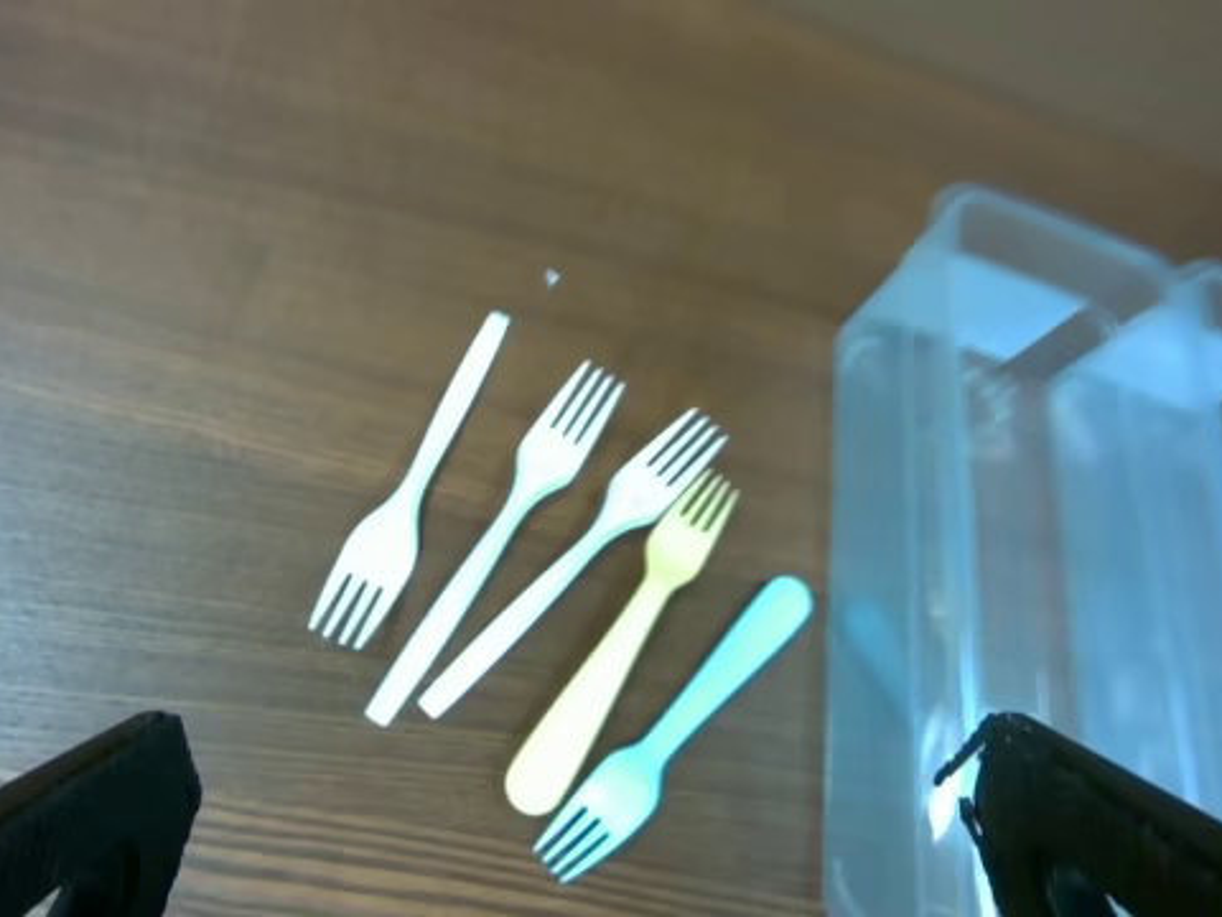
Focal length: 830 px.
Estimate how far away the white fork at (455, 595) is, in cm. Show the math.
Actual size: about 17.9 cm
Edges: (374, 719), (604, 373)
Size in pixels = sqrt((604 - 374)^2 + (719 - 373)^2) = 415 px
Depth = focal length * actual size / size in pixels = 830 * 17.9 / 415 = 35.8 cm
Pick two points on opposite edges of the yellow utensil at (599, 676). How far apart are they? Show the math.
Actual size: about 16.6 cm
Edges: (519, 810), (719, 476)
Size in pixels = sqrt((719 - 519)^2 + (810 - 476)^2) = 389 px
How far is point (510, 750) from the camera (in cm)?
30.6
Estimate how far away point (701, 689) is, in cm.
33.4
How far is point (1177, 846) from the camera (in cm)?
6.4
